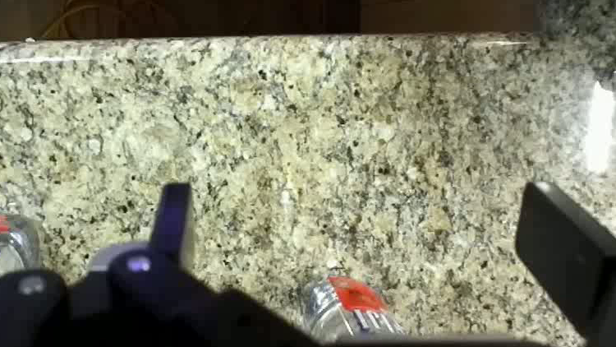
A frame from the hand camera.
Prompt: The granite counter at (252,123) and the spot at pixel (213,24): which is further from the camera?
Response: Looks like the spot at pixel (213,24).

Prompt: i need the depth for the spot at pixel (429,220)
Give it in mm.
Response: Somewhere near 554mm.

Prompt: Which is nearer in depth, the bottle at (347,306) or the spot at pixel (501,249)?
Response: The closer one is the bottle at (347,306).

